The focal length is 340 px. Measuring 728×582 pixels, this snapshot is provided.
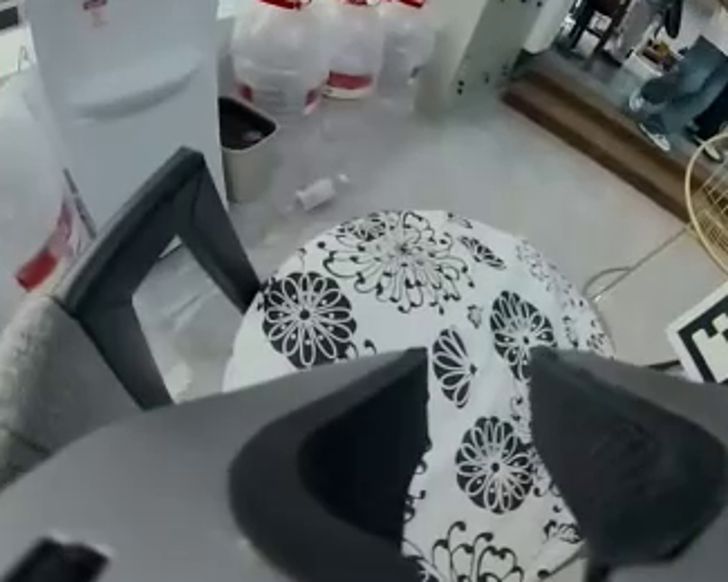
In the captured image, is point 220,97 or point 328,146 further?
point 328,146

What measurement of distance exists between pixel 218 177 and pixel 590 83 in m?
2.386

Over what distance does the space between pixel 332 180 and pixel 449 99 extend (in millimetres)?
679

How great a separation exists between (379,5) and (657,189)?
1757 millimetres

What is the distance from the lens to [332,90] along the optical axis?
1004 millimetres

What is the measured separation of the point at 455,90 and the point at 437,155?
0.343 meters

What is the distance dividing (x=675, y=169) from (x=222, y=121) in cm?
238.6

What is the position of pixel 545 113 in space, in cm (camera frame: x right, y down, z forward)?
(97.3, -97.0, 149.8)

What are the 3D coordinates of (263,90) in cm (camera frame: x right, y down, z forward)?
(-30.8, -51.7, 84.9)

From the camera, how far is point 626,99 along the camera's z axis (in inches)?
66.33

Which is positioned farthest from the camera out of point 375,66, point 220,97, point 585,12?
point 585,12

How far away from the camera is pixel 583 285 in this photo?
104.6 centimetres

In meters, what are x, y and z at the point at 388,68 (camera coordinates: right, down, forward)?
(0.045, -0.820, 1.101)

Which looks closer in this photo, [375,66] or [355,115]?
[375,66]

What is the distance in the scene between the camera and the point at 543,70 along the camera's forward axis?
1.654 m

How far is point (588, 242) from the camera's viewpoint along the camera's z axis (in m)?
1.153

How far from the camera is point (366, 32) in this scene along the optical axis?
35.00 inches

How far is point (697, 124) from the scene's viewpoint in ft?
4.691

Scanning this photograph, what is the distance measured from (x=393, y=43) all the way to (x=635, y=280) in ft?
4.533

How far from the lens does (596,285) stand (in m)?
1.055

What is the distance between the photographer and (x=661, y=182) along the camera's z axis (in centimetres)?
136.2

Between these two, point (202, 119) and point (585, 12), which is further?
point (585, 12)

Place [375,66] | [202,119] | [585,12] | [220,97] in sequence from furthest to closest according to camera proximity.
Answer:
[585,12], [375,66], [220,97], [202,119]
